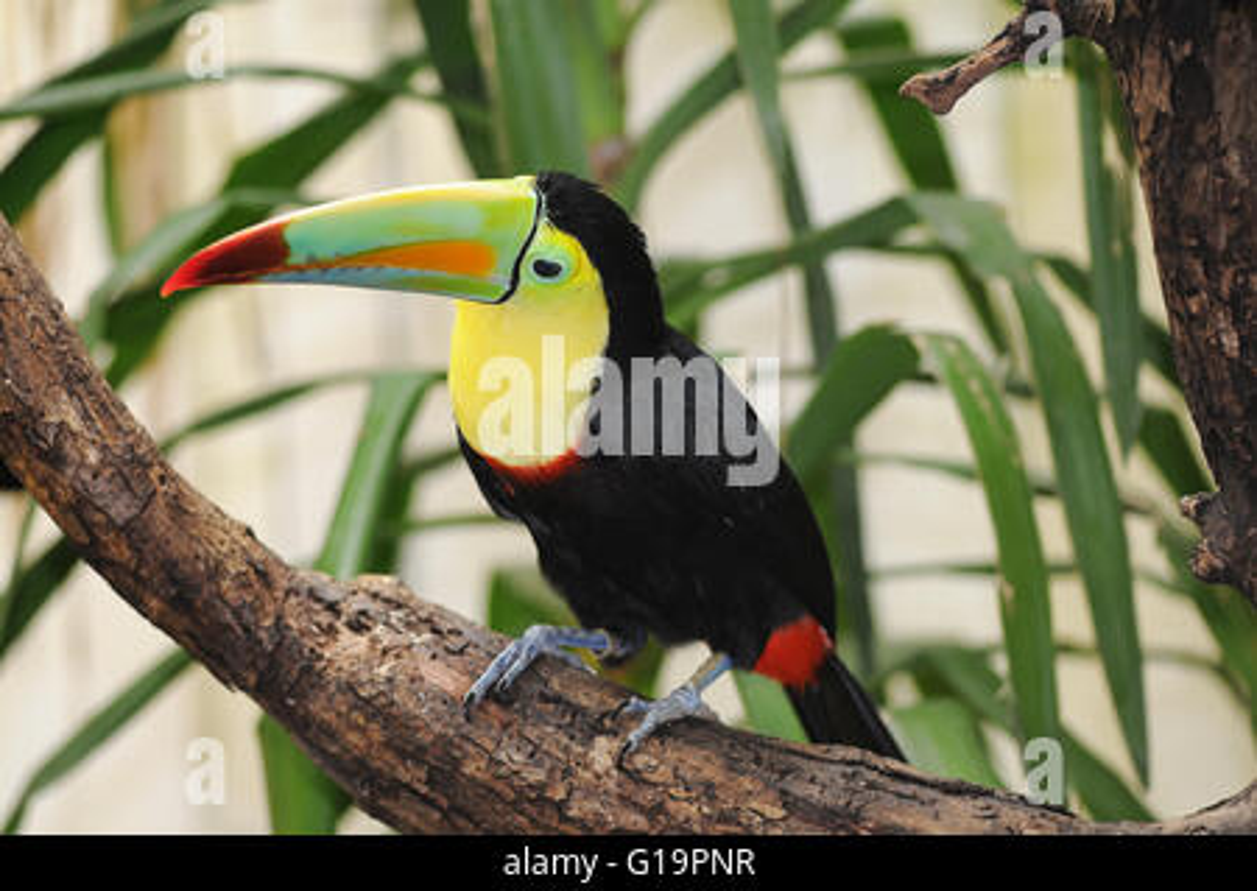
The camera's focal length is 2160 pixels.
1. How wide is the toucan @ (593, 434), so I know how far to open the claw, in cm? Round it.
16 cm
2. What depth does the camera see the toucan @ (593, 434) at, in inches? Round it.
32 in
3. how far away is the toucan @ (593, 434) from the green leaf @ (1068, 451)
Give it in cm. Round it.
26 cm
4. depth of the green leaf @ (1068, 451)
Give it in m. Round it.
0.97 m
